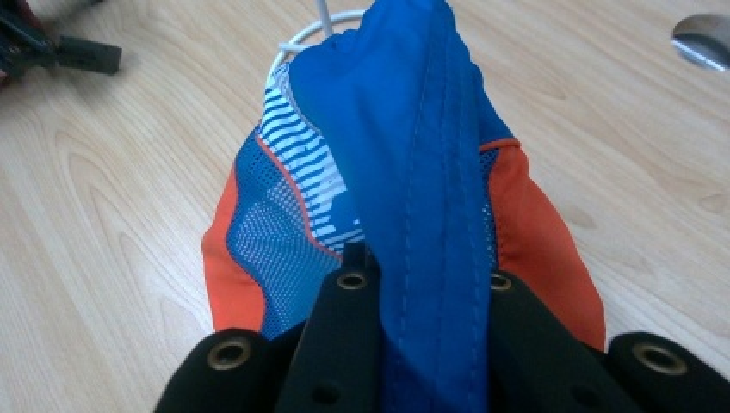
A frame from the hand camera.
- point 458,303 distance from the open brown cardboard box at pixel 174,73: Not in frame.
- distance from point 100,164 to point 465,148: 296 mm.
